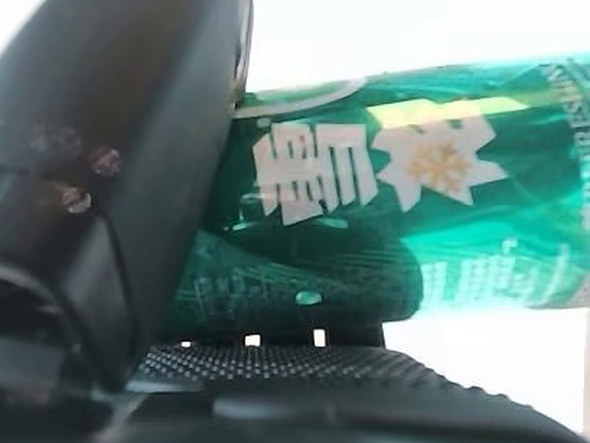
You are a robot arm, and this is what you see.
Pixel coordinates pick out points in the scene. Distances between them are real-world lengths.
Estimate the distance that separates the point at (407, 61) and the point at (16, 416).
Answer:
0.295 m
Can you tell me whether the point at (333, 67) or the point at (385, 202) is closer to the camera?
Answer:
the point at (385, 202)
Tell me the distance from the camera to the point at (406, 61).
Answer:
0.294 m
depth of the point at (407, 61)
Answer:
0.294 m
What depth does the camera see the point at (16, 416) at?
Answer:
0.049 m
